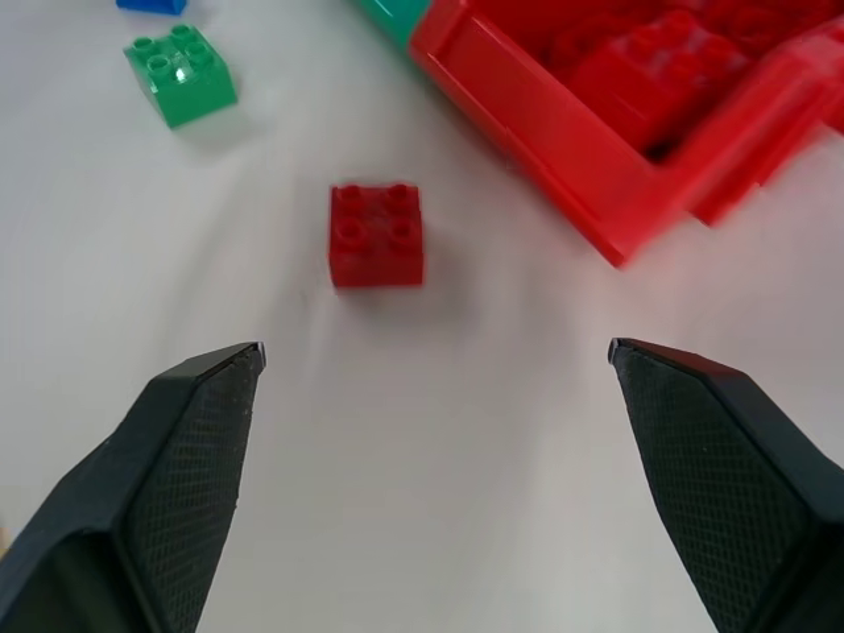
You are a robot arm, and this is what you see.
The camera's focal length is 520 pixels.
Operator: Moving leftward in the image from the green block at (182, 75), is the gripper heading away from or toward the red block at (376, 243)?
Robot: away from
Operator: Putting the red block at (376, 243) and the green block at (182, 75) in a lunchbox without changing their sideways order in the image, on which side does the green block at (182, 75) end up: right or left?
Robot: left
